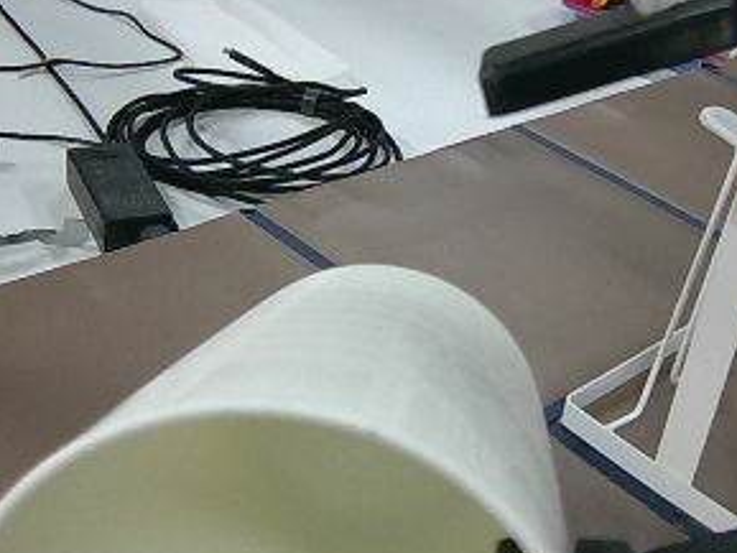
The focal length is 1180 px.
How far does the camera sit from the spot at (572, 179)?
79.9 centimeters

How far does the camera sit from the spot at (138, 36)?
111.5 centimeters

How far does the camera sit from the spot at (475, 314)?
20.6 centimeters

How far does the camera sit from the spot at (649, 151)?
84.7 centimeters

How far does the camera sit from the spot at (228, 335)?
18.8 centimeters

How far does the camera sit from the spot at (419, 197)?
75.3 centimeters

